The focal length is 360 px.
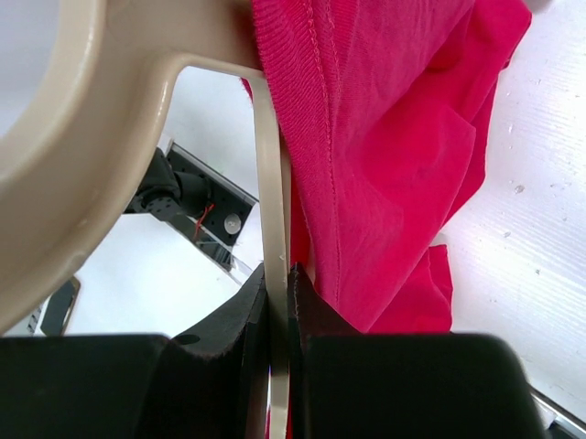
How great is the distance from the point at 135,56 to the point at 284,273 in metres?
0.07

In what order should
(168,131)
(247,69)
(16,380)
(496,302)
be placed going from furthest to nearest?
1. (168,131)
2. (496,302)
3. (247,69)
4. (16,380)

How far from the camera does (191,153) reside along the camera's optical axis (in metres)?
0.59

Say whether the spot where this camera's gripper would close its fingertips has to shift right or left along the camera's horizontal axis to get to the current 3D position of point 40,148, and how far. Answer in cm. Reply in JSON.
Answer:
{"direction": "left", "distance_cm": 3.8}

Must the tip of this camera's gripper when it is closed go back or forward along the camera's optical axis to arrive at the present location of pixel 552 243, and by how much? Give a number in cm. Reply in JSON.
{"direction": "forward", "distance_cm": 19.2}

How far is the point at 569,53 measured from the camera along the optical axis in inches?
13.28

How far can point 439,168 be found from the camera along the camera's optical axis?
0.31 meters

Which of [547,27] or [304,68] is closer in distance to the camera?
[304,68]

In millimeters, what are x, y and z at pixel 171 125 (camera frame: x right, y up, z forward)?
(-210, 165, 616)

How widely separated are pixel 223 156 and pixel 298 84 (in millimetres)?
474

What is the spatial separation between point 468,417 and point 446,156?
32.0 cm

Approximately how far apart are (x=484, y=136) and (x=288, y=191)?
32.4cm

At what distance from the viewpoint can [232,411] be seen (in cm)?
5.8

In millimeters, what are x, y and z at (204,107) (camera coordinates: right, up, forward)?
(-144, 183, 577)

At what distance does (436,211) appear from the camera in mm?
312

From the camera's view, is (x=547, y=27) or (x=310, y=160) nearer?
(x=310, y=160)

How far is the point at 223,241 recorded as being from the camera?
0.54 m

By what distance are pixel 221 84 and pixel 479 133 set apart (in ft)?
1.25

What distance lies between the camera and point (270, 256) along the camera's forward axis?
110 millimetres

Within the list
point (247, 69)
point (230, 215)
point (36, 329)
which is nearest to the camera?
point (247, 69)

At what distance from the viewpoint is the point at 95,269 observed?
2.348 feet

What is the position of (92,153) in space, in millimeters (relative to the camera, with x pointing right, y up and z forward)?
(-39, 13, 69)

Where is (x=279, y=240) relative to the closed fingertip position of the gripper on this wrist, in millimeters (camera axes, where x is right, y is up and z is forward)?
(1, 14, -41)

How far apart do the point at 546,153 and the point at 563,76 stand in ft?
0.24

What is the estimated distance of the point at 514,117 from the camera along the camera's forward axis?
0.36 meters

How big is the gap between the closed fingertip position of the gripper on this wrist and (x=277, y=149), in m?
0.06

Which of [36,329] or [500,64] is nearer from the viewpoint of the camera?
[500,64]
